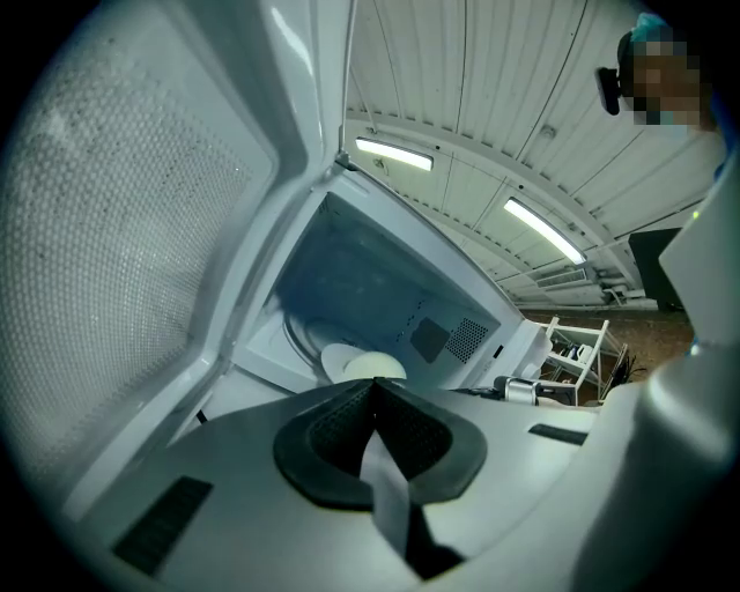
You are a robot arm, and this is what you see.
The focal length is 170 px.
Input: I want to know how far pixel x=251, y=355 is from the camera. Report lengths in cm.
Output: About 16.2 cm.
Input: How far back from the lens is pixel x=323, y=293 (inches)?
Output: Roughly 16.2 in from the viewpoint.
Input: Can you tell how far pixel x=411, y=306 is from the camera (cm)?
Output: Roughly 46.8 cm from the viewpoint.
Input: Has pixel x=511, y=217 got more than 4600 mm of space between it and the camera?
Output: no
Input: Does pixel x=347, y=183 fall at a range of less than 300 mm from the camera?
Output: yes
